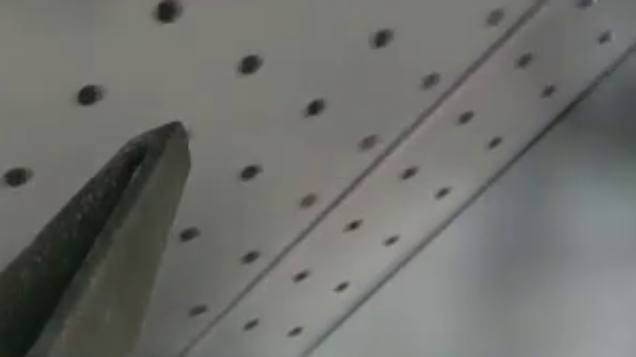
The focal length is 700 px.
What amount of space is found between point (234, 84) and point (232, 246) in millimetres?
59

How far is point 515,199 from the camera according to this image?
0.789ft

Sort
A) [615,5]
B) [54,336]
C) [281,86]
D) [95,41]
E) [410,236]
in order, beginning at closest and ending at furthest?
1. [54,336]
2. [95,41]
3. [281,86]
4. [615,5]
5. [410,236]

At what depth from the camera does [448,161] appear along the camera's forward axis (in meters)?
0.23

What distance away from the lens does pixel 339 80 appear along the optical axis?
182mm

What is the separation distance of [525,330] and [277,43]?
0.13 meters

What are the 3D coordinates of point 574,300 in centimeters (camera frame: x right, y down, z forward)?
(8.4, 3.9, 21.7)

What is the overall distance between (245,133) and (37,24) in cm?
5.7

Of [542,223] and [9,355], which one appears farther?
[542,223]

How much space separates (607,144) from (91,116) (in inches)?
6.39

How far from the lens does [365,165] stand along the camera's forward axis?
0.21 meters

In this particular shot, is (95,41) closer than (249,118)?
Yes

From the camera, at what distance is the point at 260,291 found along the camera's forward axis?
22.9 centimetres

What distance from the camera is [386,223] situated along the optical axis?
23.5 cm

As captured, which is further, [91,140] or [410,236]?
[410,236]

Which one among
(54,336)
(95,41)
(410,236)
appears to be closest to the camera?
(54,336)

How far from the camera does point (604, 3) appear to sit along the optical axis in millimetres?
208

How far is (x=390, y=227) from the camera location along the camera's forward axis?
23.9 cm

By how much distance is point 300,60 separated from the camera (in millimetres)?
173

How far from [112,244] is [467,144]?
0.495ft

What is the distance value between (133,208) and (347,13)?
85mm

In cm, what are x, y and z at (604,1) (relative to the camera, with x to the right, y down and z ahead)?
(8.9, -5.5, 20.8)

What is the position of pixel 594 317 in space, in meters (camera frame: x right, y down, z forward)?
(0.088, 0.044, 0.212)
